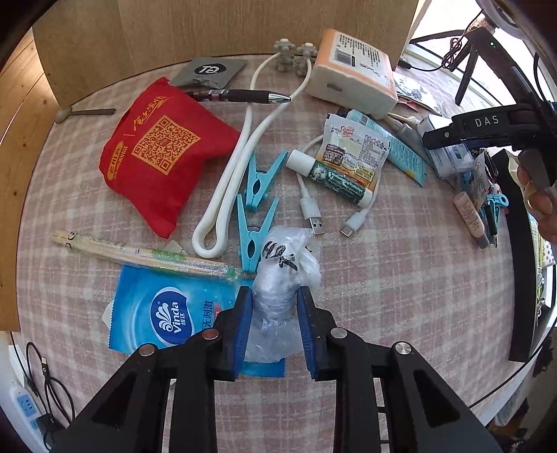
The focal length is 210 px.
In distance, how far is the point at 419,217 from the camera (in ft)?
0.55

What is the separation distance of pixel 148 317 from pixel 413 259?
0.694 ft

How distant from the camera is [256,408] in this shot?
122mm

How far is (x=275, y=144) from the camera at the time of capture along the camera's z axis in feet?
0.54

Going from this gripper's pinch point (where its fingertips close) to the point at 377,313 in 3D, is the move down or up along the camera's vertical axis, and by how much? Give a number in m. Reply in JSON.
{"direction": "down", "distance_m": 0.028}

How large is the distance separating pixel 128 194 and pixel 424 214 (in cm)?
25.4

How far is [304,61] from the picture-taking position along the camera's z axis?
0.17 m

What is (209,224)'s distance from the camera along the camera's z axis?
13.5cm

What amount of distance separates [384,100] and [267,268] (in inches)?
7.01

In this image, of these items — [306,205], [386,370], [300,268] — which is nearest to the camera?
[386,370]

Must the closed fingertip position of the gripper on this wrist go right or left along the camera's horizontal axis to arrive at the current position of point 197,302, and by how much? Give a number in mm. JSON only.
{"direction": "left", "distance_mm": 50}

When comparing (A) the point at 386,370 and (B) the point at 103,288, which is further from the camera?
(B) the point at 103,288

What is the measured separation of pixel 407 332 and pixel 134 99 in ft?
1.16

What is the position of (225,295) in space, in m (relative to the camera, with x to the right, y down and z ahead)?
(-0.032, 0.039, 0.128)

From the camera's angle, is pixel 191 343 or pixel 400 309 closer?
pixel 191 343

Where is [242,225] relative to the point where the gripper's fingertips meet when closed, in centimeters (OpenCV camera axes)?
(-2.1, -4.0, 0.5)

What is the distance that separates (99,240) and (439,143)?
316 mm

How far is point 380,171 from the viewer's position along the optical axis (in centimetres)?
16.0

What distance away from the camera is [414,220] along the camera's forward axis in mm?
166

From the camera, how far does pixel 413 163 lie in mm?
172

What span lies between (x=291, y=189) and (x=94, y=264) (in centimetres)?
17.2

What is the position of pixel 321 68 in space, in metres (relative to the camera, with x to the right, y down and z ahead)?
(0.038, -0.139, 0.139)

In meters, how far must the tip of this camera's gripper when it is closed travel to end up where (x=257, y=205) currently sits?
0.06

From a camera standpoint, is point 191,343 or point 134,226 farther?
point 134,226

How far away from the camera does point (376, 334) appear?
14.3cm

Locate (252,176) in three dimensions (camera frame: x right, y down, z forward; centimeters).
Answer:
(-1.6, -3.9, 14.2)

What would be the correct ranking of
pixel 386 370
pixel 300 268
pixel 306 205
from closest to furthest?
pixel 386 370
pixel 300 268
pixel 306 205
